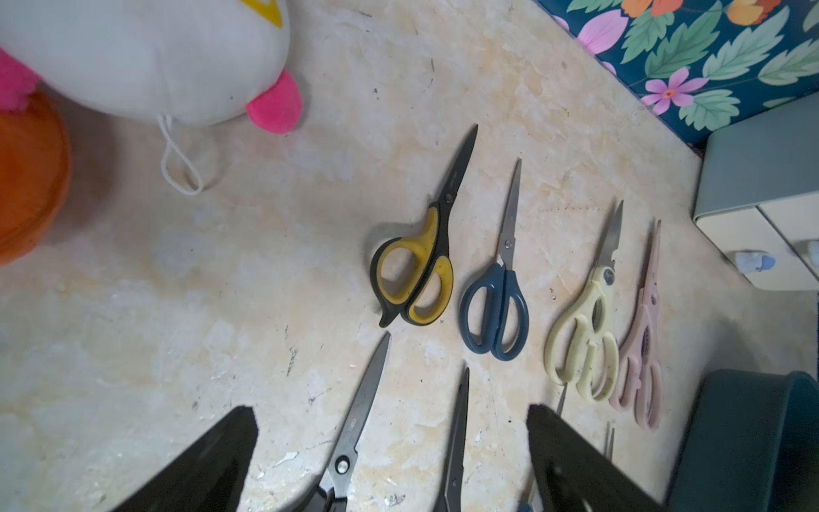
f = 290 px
(1) Would the gripper have to move left or right to meet the scissors located at (x=499, y=280)?
Solution: Right, as far as I can tell.
(2) What is the projected distance from the fingertips to the scissors located at (x=499, y=280) along the approach direction?
Solution: About 14.1 cm.
